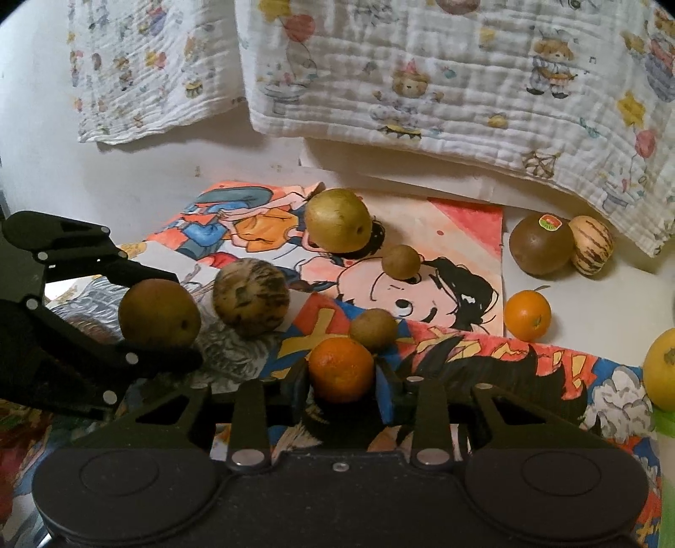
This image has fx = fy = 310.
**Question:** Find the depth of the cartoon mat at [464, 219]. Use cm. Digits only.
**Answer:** 29.0

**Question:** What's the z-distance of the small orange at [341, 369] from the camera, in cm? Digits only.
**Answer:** 13.2

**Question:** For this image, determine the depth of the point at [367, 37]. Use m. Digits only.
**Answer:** 0.195

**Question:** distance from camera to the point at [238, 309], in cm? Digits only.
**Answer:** 18.5

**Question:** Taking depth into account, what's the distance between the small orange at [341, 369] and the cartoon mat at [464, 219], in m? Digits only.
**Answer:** 0.225

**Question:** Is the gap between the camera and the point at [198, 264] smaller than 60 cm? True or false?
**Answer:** True

